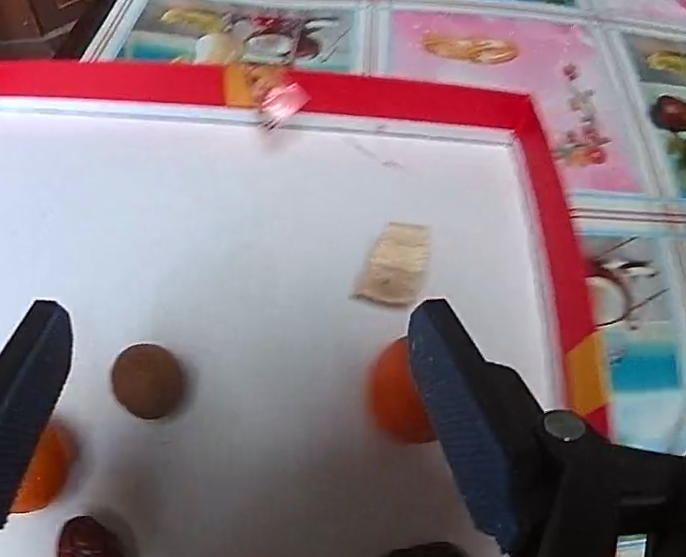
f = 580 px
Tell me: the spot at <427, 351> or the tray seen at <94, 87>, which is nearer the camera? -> The spot at <427, 351>.
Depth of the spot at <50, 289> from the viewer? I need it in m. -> 0.194 m.
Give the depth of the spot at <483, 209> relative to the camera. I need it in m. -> 0.232 m.
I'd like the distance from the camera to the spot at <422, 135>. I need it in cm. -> 25.0 cm.
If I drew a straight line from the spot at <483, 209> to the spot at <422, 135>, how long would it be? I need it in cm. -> 4.5 cm.
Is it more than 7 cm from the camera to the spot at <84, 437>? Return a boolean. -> True
